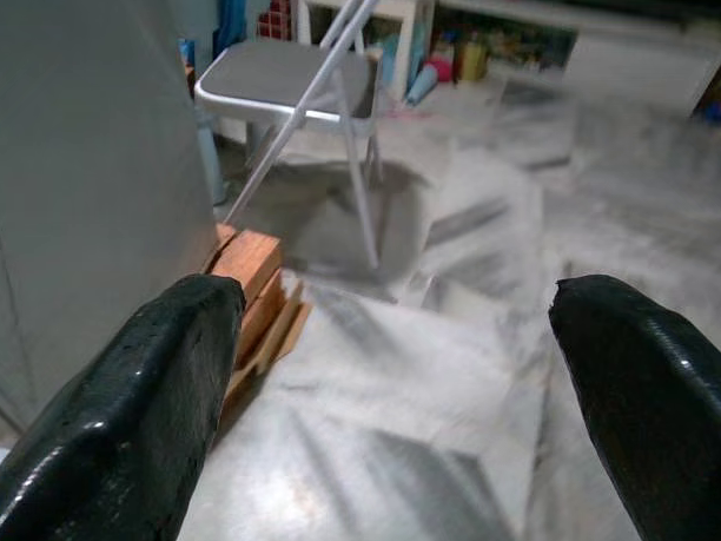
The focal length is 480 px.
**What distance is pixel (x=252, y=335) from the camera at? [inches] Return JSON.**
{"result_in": 35.9}

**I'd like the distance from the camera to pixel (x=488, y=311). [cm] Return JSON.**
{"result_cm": 109.3}

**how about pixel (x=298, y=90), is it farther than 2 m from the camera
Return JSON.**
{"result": false}

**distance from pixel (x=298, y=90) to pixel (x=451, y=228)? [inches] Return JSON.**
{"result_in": 22.1}

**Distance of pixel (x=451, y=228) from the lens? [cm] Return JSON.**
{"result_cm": 129.5}

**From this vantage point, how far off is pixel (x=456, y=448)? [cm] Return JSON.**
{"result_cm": 86.6}

